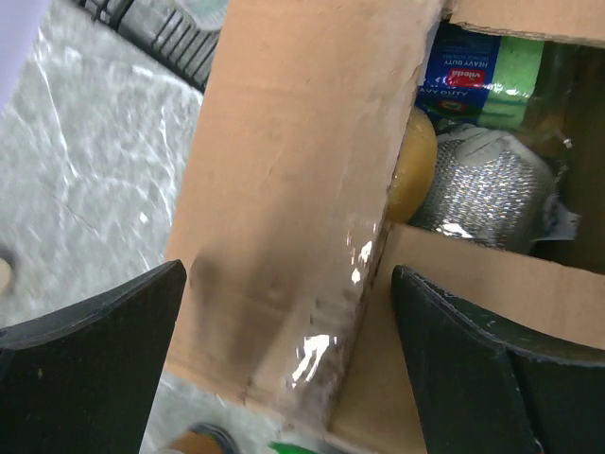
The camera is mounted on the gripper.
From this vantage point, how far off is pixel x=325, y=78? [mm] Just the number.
144
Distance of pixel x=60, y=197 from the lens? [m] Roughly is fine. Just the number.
0.44
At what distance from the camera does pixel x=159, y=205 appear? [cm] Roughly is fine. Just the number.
39
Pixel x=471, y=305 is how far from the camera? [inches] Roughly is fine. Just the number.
4
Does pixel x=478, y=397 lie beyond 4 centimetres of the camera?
Yep.
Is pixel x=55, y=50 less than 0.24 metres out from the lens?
Nope.
